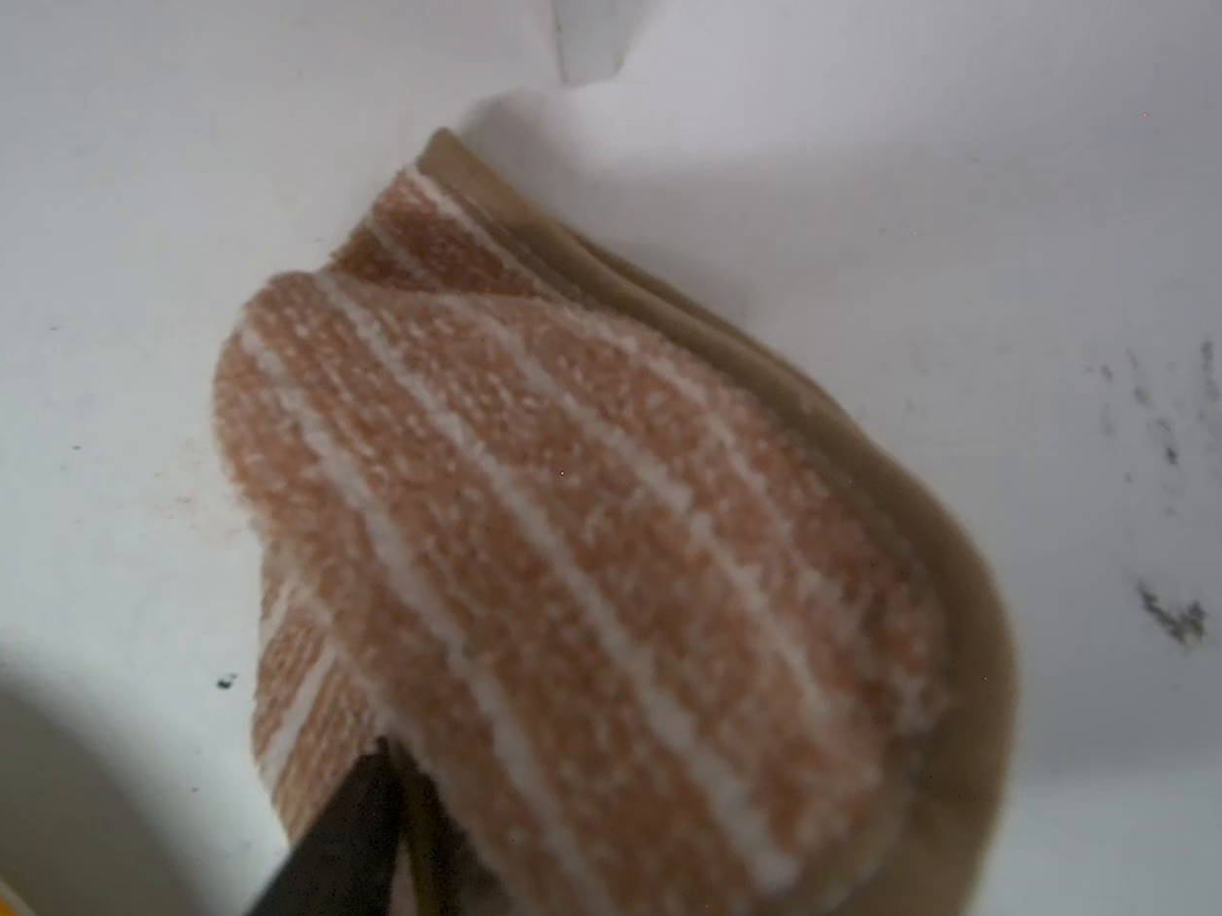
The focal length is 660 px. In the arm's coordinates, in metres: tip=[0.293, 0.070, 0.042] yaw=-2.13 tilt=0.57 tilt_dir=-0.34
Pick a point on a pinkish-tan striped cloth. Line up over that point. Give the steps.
Pinkish-tan striped cloth: at (704, 738)
Spot straight below the gripper: (556, 707)
Gap right in the image ≈ 0.023 m
Gap up in the image ≈ 0.013 m, ignoring height (the point only appears below the landing spot because of the viewpoint)
Image right, in the arm's axes = (cos(yaw), sin(yaw)) = (cos(-2.13), sin(-2.13)) = (-0.531, -0.848)
Image up, in the arm's axes = (-sin(yaw), cos(yaw)) = (0.848, -0.531)
Move = gap right * image right + gap up * image up = 0.023 * (-0.531, -0.848) + 0.013 * (0.848, -0.531) = (-0.001, -0.026) m
Target = tip + move = (0.293, 0.070) + (-0.001, -0.026) = (0.292, 0.044) m
Length of the move = sqrt((-0.001)^2 + (-0.026)^2) = 0.026 m
Lined up before moving (within 0.02 m)? 0.026 >= 0.02, so no
